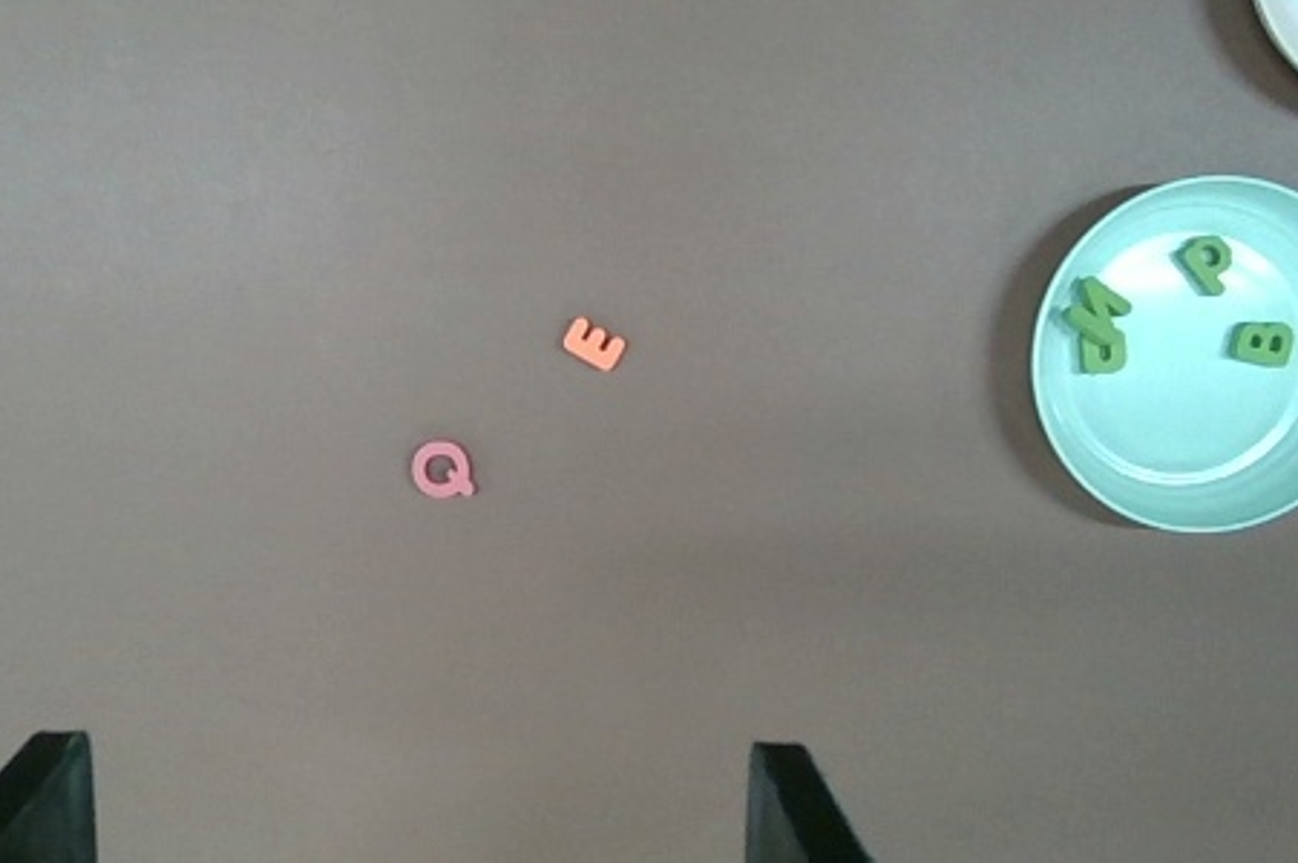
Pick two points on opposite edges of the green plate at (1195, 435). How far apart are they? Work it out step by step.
Physical span ≈ 19.6 cm
Opposite edges: (1213, 179), (1213, 530)
Apparent span = 530 - 179 = 351 px
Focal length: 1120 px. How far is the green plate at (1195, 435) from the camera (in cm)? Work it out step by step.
Depth = focal length * physical span / apparent span = 1120 * 19.6 / 351 = 62.5 cm
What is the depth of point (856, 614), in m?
0.650
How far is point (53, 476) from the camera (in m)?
0.647
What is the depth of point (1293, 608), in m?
0.648
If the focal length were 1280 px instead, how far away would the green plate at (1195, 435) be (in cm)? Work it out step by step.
Depth = focal length * physical span / apparent span = 1280 * 19.6 / 351 = 71.5 cm
